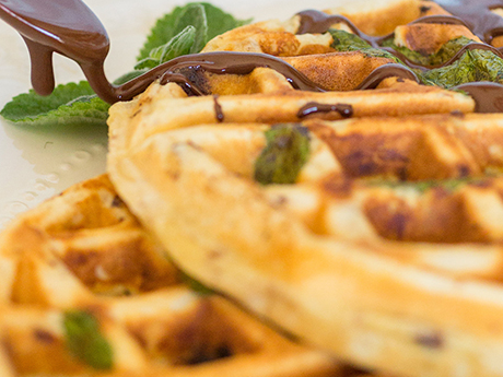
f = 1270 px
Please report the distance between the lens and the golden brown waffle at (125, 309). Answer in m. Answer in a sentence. Along the camera's viewing axis, the golden brown waffle at (125, 309) is 0.239 meters out.
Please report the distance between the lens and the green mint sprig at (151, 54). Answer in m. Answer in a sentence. Along the camera's viewing axis, the green mint sprig at (151, 54) is 0.347 meters out.
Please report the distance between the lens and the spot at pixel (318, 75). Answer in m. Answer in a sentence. Along the camera's viewing axis, the spot at pixel (318, 75) is 0.300 meters out.
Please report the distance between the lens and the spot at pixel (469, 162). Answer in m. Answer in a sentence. Along the camera's viewing axis, the spot at pixel (469, 162) is 0.266 meters out.
